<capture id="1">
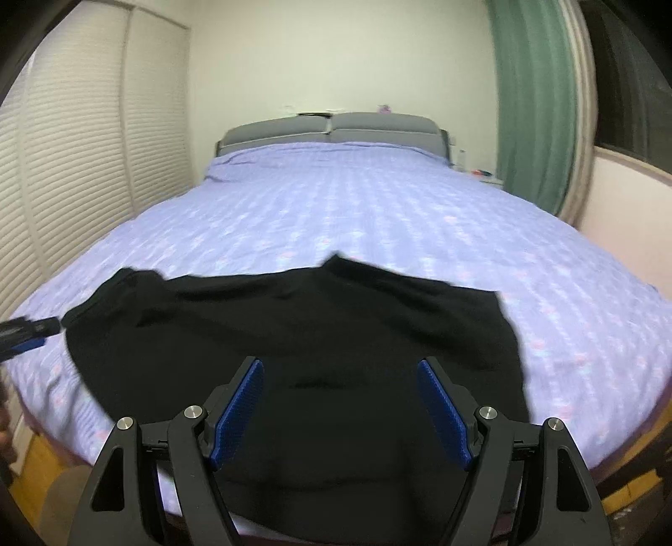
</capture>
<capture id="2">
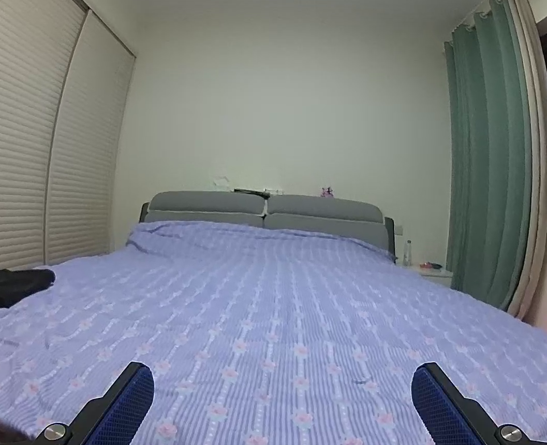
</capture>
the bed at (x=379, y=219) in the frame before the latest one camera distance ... 497 mm
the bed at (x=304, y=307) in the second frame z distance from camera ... 686 mm
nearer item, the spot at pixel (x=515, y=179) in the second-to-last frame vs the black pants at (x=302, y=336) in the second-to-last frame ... The black pants at (x=302, y=336) in the second-to-last frame
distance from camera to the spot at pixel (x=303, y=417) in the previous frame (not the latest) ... 174 mm
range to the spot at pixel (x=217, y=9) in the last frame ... 2538 mm
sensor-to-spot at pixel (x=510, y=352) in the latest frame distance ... 442 mm
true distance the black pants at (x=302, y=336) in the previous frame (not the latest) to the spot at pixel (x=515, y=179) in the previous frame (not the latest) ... 2169 mm
